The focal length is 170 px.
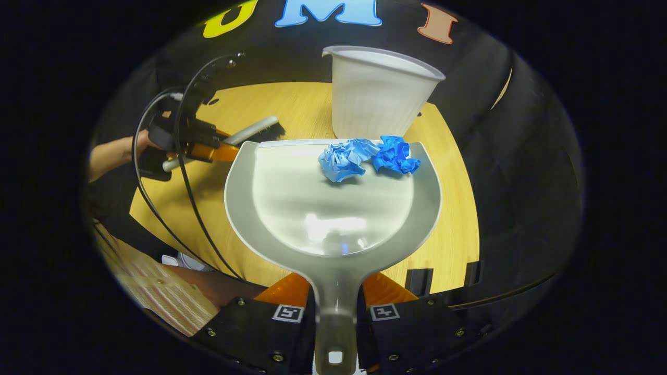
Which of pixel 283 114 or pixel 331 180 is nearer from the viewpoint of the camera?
pixel 331 180

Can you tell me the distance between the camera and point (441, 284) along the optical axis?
18.4 centimetres

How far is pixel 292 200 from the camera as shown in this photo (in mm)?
166

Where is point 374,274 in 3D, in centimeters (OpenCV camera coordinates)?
(3.0, 7.2, 11.1)

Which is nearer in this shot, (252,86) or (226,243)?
(226,243)

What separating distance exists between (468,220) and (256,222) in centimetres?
33.7

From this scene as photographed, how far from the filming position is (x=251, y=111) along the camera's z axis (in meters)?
0.32

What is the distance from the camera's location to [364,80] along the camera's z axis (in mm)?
124

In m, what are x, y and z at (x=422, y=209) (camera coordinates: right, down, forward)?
(0.084, 0.019, 0.145)

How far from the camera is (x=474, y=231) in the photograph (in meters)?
0.22

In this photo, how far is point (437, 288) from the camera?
0.18m

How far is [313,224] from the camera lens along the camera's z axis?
0.518 feet

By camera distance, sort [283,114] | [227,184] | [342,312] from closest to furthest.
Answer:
[342,312] < [227,184] < [283,114]

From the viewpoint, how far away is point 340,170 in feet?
0.51

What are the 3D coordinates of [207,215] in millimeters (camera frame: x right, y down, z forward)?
(-209, 45, 211)

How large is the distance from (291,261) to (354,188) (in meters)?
0.10

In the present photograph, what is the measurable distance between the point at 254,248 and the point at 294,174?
0.10 m

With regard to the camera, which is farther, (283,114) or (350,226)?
(283,114)

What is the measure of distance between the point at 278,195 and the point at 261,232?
0.154 ft

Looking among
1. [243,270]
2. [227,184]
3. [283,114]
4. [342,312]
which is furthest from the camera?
[283,114]

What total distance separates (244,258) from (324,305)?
164 mm

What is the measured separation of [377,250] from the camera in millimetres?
141

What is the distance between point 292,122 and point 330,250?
0.922 feet
